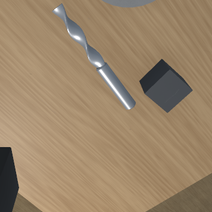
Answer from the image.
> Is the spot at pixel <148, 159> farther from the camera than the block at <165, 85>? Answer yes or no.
Yes.
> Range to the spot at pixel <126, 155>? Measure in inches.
Looks like 13.7 in.
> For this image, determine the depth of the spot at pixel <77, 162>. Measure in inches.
Its depth is about 13.8 in.
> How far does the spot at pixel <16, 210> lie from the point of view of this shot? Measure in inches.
The camera is 50.1 in from the spot at pixel <16, 210>.
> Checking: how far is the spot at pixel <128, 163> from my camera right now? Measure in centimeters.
I'd estimate 35.5 cm.
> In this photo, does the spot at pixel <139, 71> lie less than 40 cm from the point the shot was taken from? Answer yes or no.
Yes.
